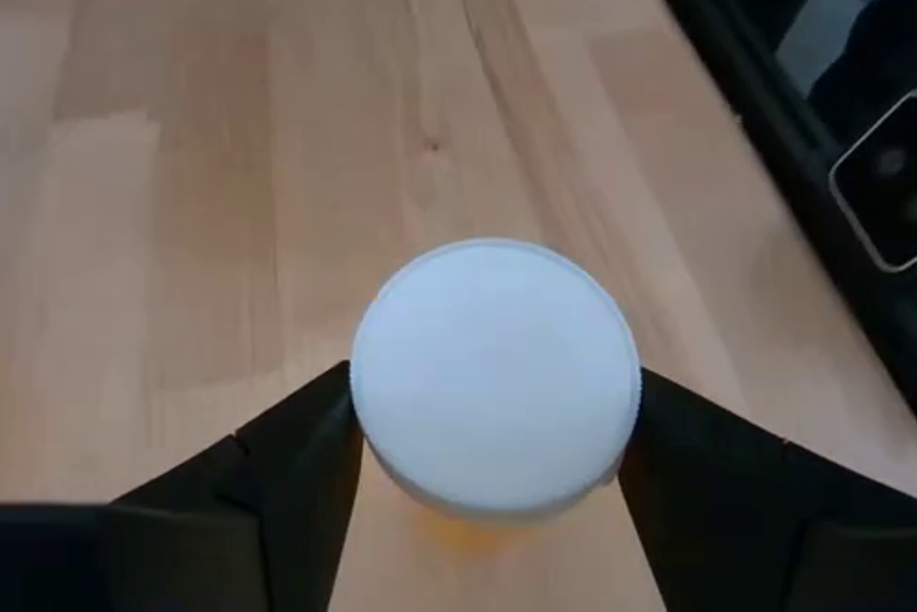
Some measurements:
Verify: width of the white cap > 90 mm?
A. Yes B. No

B. No

